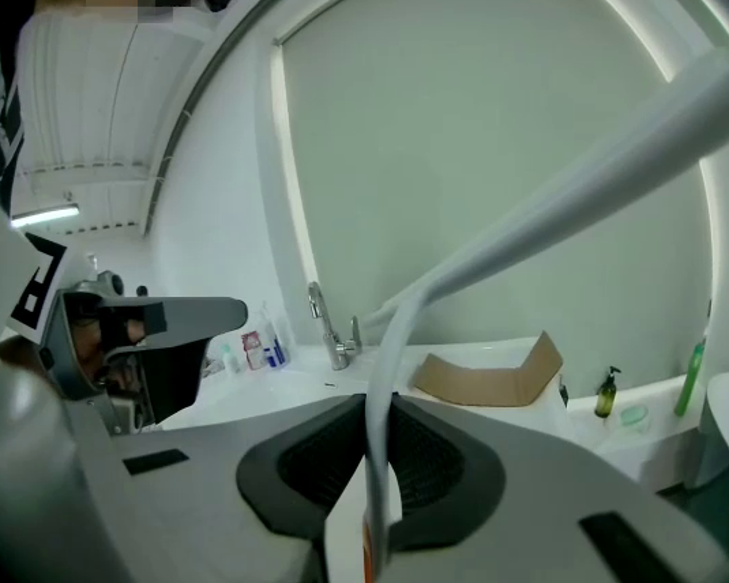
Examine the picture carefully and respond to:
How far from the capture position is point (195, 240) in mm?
1125

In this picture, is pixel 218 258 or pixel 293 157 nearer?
pixel 293 157

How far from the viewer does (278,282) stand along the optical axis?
74.6cm

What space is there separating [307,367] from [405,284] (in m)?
0.429

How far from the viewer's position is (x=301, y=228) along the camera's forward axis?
0.855 meters

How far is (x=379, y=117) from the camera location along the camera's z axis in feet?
2.008

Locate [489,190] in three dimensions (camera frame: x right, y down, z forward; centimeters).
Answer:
(36.4, -29.9, 50.3)

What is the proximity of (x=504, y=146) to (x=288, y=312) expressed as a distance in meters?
0.917

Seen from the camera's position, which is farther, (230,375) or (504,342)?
(230,375)

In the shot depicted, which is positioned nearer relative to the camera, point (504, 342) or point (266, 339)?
point (504, 342)

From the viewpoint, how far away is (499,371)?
1.188ft

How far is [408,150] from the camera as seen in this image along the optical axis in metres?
0.595

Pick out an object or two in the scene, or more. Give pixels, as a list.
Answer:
- blade bar (596, 164)
- handle (380, 386)

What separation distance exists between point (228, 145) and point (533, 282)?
139.6 cm

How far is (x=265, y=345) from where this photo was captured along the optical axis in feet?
2.271

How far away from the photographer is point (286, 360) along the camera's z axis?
721 millimetres

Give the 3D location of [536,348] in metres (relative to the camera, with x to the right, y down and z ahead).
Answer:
(0.330, 0.112, 0.317)

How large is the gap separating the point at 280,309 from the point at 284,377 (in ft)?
0.871
